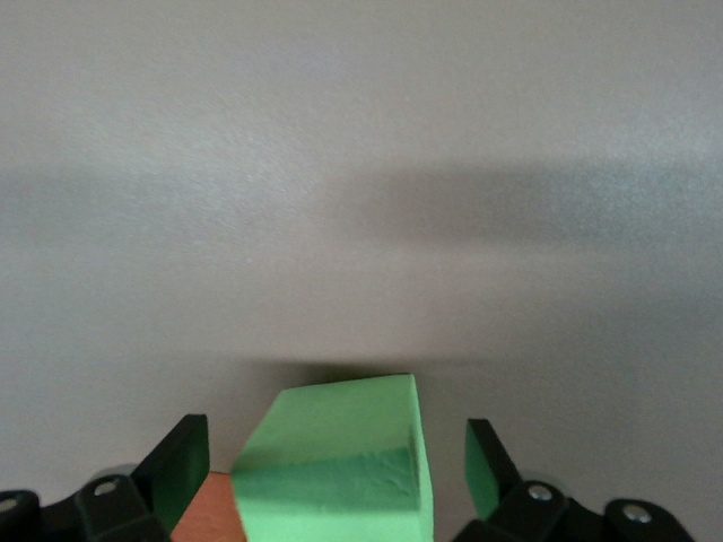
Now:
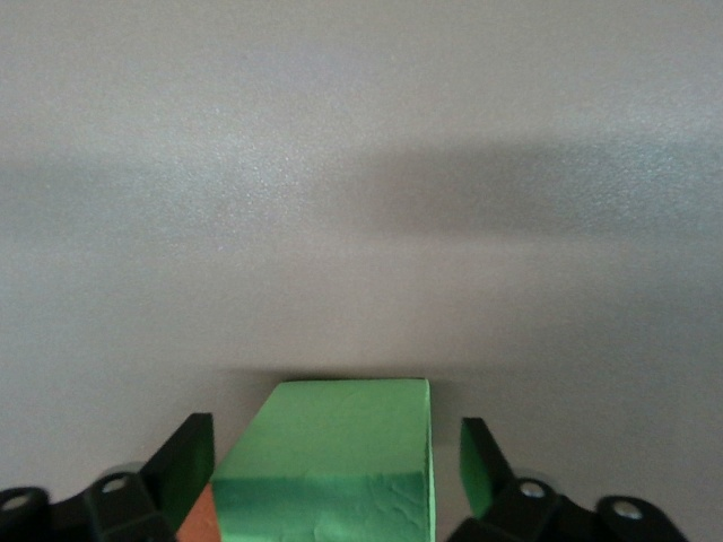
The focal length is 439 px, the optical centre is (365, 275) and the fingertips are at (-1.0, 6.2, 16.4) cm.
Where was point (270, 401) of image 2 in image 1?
[276, 402]
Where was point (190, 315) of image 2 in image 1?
[199, 314]
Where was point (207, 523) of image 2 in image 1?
[230, 508]
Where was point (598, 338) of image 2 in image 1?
[581, 343]
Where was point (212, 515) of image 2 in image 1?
[233, 501]
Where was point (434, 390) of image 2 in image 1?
[434, 387]
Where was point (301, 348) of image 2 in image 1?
[306, 344]
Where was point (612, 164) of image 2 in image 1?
[594, 193]
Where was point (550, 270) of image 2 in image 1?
[540, 284]
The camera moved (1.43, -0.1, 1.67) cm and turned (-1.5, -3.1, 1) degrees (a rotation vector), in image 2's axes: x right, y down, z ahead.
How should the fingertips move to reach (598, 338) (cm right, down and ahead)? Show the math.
In image 1: (581, 343)
Lens distortion: small
Corrected for the turn = (581, 343) rotated by (1.5, 3.1, -1) degrees = (612, 329)
Disparity in x = 612 - 598 = 14 px
Pixels from centre = 612 - 365 = 247 px
Depth = (focal length * move right - pixels from centre * move ahead) / disparity = (439 * 1.43 - 247 * 1.67) / 14 = (627.77 - 412.49) / 14 = 215.28 / 14 = 15.4 cm
Right of the camera = (x - centre x) * depth / focal length = (598 - 365) * 15.4 / 439 = 8.2 cm
Down from the camera = (y - centre y) * depth / focal length = (338 - 275) * 15.4 / 439 = 2.2 cm
Offset = (right, down, depth) - fingertips = (8.2, 2.2, 15.4) - (-1.0, 6.2, 16.4) = (9.2, -4.0, -1.0) cm
Would the fingertips close on that exact spot? no
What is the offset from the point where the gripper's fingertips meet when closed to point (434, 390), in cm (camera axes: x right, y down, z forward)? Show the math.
In image 1: (434, 387)
Lens distortion: small
Corrected for the turn = (434, 387) rotated by (1.5, 3.1, -1) degrees = (460, 374)
Disparity in x = 460 - 434 = 26 px
Pixels from centre = 460 - 365 = 95 px
Depth = (focal length * move right - pixels from centre * move ahead) / disparity = (439 * 1.43 - 95 * 1.67) / 26 = (627.77 - 158.65) / 26 = 469.12 / 26 = 18.0 cm
Right of the camera = (x - centre x) * depth / focal length = (434 - 365) * 18.0 / 439 = 2.8 cm
Down from the camera = (y - centre y) * depth / focal length = (390 - 275) * 18.0 / 439 = 4.7 cm
Offset = (right, down, depth) - fingertips = (2.8, 4.7, 18.0) - (-1.0, 6.2, 16.4) = (3.8, -1.5, 1.6) cm
Would the fingertips close on that exact spot? no
